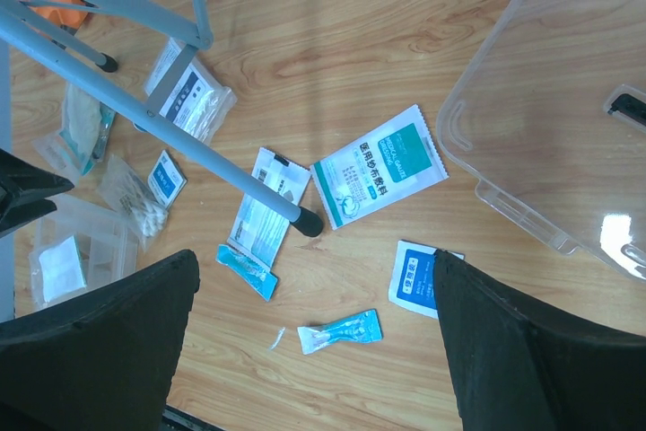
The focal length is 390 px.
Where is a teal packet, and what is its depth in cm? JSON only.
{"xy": [357, 328], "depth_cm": 31.1}
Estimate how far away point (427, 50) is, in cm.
28.1
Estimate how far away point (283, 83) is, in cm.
34.7
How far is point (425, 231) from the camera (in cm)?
28.5
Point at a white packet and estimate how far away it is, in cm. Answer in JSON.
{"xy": [387, 165], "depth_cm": 29.6}
